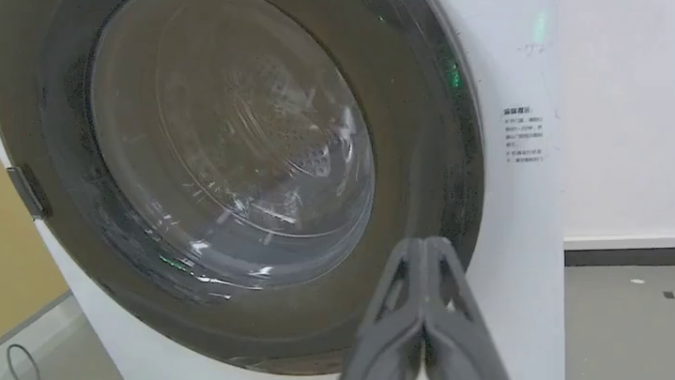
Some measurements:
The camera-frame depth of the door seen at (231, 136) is 21.0 inches.
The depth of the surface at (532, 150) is 14.2 inches.
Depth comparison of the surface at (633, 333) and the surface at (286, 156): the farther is the surface at (633, 333).
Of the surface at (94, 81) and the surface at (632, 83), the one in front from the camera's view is the surface at (94, 81).
